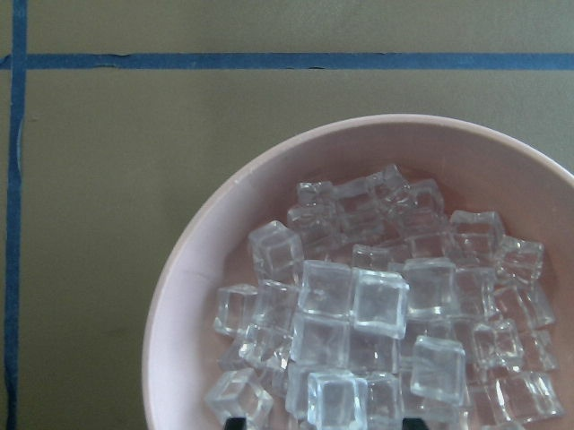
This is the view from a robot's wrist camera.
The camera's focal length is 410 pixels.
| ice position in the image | (376, 305) |
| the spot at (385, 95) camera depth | 26 cm |
